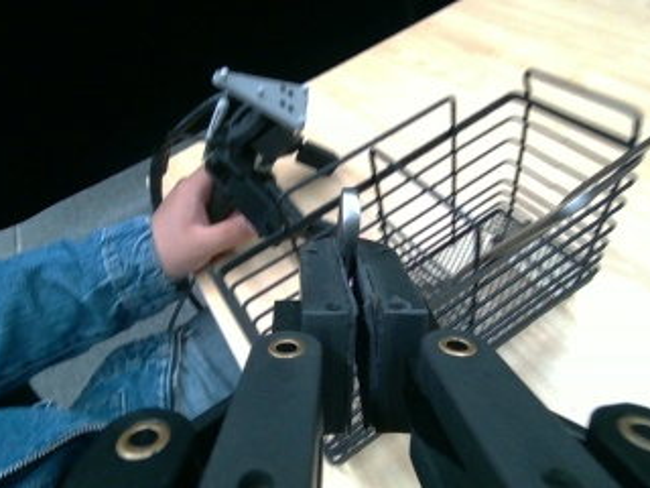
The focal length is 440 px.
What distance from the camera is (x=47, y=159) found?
137.2 centimetres

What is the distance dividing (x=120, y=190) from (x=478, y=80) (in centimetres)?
134.9

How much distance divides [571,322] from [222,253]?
0.909ft

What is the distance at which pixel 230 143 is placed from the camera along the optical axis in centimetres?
33.2

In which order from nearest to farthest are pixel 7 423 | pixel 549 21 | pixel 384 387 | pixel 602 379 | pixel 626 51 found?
pixel 384 387 < pixel 602 379 < pixel 7 423 < pixel 626 51 < pixel 549 21

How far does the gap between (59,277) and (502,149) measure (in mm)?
402

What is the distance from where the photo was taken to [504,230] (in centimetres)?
34.5

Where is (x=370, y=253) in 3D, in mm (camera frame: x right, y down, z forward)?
(10, 2, 103)

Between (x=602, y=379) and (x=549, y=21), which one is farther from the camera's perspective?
(x=549, y=21)

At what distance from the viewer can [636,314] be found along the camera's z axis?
0.954 ft

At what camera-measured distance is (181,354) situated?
41.4 cm

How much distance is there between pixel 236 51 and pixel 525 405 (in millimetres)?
1479

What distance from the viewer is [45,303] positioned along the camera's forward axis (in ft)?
1.159

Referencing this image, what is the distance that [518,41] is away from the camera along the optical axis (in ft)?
1.683

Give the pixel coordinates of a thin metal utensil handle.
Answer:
(348,216)

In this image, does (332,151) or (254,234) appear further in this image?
(332,151)

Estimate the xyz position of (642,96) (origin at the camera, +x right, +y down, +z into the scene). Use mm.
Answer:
(291, -135, 414)

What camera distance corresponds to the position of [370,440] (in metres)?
0.263
